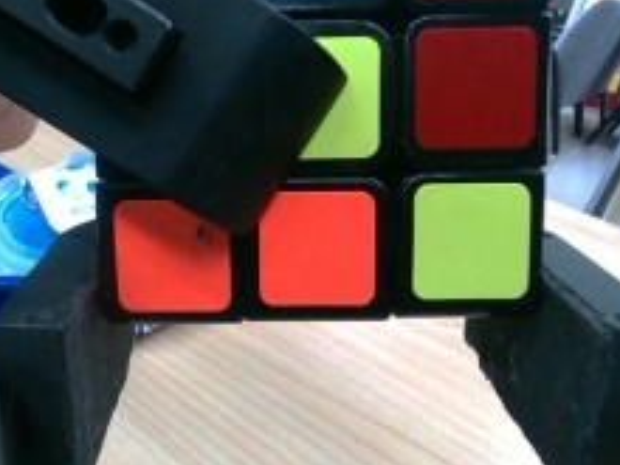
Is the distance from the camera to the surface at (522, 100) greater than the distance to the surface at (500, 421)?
No
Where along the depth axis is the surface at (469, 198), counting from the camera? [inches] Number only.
2.8
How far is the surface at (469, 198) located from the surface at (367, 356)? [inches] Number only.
8.6
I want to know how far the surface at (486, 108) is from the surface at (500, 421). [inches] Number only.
8.7
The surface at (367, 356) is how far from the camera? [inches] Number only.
11.1
